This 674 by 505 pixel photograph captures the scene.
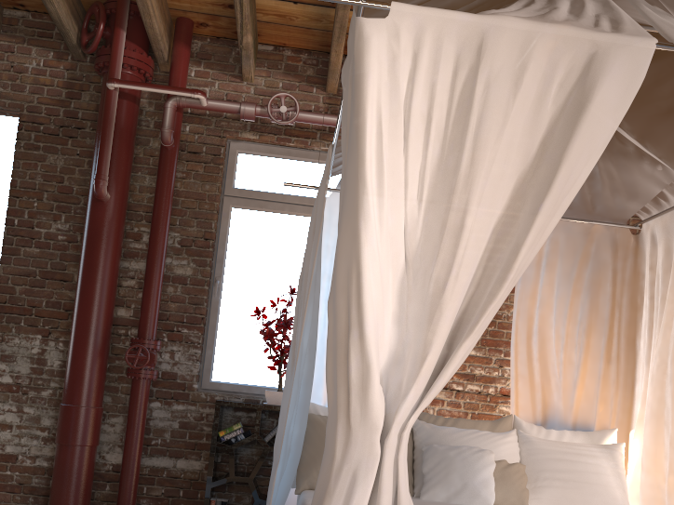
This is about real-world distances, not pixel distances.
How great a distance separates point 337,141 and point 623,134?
4.47ft

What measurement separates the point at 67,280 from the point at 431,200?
3961 millimetres

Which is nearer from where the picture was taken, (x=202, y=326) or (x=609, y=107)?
(x=609, y=107)

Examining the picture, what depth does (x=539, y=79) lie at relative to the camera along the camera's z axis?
7.89ft

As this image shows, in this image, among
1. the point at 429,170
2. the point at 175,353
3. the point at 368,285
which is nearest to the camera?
the point at 368,285

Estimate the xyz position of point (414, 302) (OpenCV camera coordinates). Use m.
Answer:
(0.22, 0.14, 2.33)

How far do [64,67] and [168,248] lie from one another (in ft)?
4.76

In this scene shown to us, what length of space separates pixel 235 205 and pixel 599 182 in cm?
263

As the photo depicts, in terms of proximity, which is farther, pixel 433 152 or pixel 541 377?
pixel 541 377

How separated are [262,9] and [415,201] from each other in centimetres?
357

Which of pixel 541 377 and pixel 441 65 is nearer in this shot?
pixel 441 65

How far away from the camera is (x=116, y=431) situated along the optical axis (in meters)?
5.56

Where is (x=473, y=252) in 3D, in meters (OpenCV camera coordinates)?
(0.38, 0.00, 2.30)

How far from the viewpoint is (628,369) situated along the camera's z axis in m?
4.57

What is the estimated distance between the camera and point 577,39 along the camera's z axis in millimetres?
2410

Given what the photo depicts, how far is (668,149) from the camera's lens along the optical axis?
12.7 ft

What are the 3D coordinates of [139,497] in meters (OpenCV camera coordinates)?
(-1.34, 1.67, 5.50)

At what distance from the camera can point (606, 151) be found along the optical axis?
4.12 meters

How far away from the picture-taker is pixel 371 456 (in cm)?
219

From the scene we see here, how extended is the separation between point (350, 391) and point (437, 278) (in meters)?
0.39

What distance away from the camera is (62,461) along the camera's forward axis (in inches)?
205

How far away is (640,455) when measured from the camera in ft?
14.0

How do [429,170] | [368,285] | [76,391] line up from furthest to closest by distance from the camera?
[76,391]
[429,170]
[368,285]
